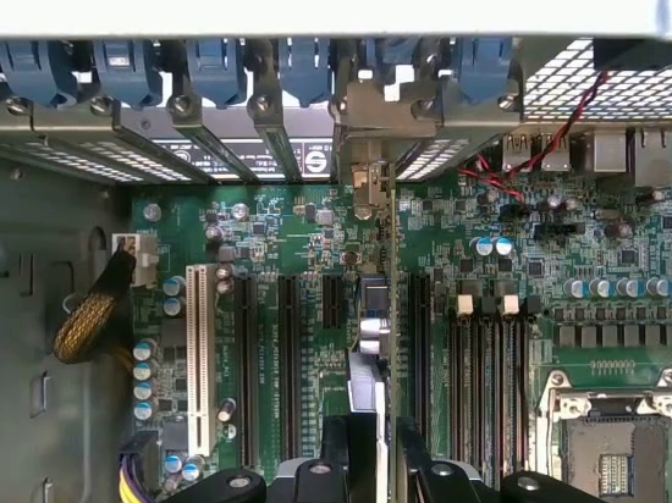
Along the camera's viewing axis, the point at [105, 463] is 21.2 centimeters out.
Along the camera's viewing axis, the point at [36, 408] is 16.5 centimeters out.
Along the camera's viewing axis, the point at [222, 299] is 22.8 centimeters out.
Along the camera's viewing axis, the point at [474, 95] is 11.3 centimeters out.
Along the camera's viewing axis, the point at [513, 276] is 23.3 centimeters out.
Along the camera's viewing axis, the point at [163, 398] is 22.7 centimeters out.
